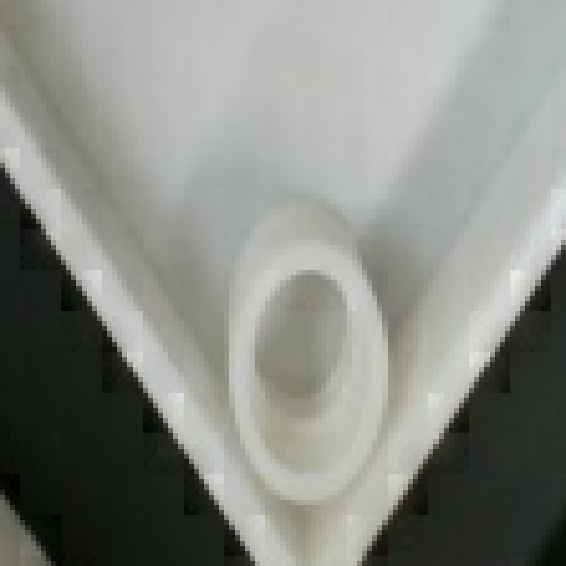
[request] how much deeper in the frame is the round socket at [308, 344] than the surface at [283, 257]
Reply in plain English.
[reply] Subtracting the depth of the surface at [283, 257] from that of the round socket at [308, 344] gives 2.9 cm.
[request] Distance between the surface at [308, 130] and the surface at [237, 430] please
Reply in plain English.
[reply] From the surface at [308, 130] to the surface at [237, 430] it is 4.2 cm.
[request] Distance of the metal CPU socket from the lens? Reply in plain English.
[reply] This image doesn't seem to have a metal CPU socket in it.
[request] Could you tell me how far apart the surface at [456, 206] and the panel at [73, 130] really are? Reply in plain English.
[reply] A straight line from the surface at [456, 206] to the panel at [73, 130] would be 8.9 cm long.
